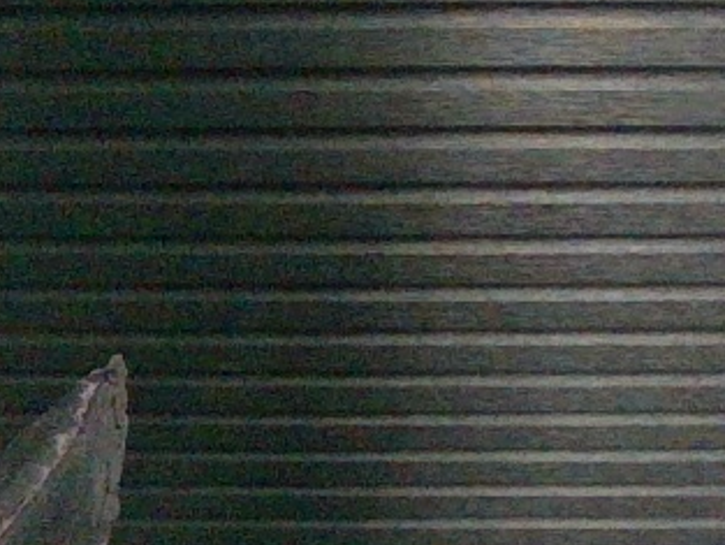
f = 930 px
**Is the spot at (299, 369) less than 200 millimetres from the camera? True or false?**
False

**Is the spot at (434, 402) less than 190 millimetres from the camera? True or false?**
False

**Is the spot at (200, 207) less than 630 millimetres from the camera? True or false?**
True

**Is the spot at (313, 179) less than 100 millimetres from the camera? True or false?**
False

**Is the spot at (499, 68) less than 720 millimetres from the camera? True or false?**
True

